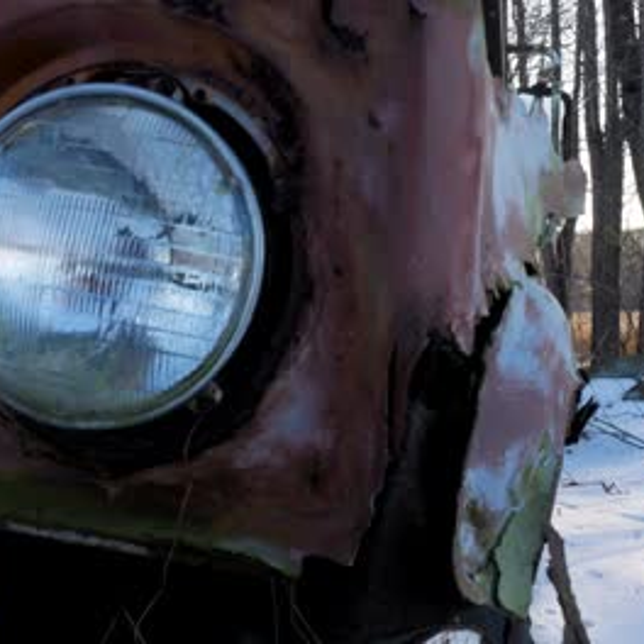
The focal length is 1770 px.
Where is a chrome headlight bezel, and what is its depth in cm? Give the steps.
Position in the image: (242, 301)
Endpoints: (71, 86), (140, 423)
Size in pixels = √((140 - 71)² + (423 - 86)²) = 344 px
Real size ≈ 17.9 cm
Depth = focal length × real size / size in pixels = 1770 × 17.9 / 344 = 92.1 cm
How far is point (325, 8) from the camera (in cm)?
95.4
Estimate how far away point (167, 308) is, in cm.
91.2
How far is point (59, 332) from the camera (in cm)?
91.8
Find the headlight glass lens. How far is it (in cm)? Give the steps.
Position in the image: (98, 257)
Endpoints: (57, 425), (140, 91)
Size in pixels = √((140 - 57)² + (425 - 91)²) = 344 px
Real size ≈ 17.9 cm
Depth = focal length × real size / size in pixels = 1770 × 17.9 / 344 = 92.1 cm
